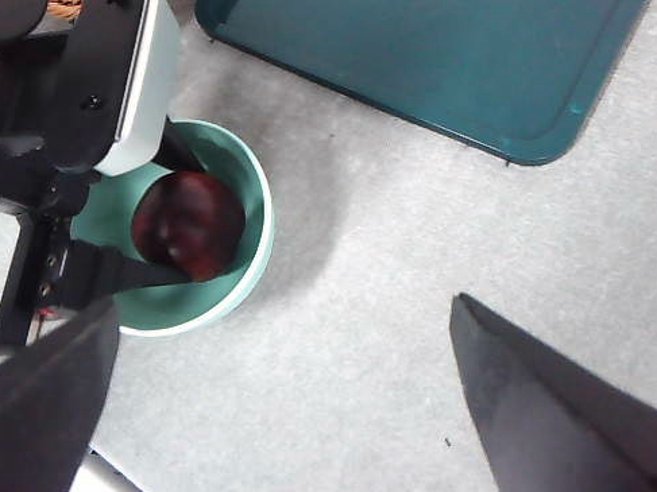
[INFO] the teal bowl depth: 321 mm
[INFO] nearest pick (the dark maroon plum, the dark tray): The dark maroon plum
